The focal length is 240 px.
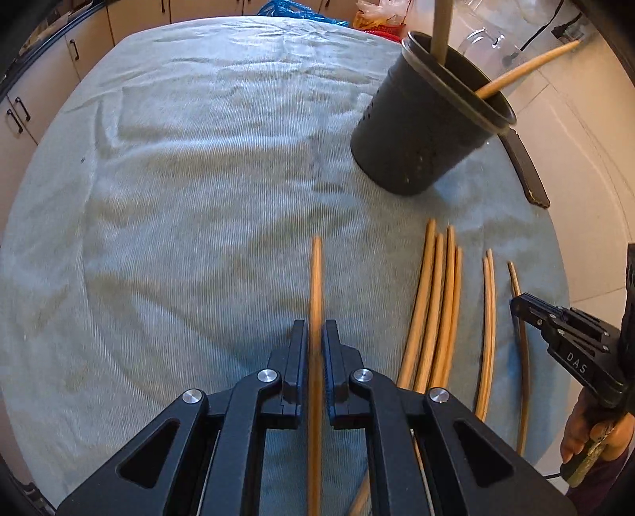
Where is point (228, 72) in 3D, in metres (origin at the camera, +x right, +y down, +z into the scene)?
(-0.085, -0.187, 0.171)

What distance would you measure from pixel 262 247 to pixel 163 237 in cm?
6.0

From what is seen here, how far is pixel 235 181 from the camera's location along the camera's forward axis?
5.57 inches

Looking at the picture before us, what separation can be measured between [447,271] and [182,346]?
0.584 ft

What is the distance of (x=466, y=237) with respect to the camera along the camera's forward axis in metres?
0.178

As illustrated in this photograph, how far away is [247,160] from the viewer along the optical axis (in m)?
0.147

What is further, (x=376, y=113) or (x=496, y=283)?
(x=496, y=283)

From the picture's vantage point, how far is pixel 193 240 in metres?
0.126

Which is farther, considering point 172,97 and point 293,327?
point 172,97

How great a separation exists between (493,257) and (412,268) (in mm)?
102

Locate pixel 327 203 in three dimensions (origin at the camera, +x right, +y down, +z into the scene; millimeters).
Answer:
(7, -39, 152)

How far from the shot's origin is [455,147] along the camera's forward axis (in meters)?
0.112

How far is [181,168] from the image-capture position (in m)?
0.135

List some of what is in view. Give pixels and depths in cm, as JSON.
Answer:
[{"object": "black perforated holder", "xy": [429, 134], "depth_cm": 11.1}]

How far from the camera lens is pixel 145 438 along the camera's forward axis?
0.040 metres

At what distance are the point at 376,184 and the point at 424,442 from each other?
0.160 meters

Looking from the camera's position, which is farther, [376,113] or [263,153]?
[263,153]

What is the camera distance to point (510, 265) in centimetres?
18.5
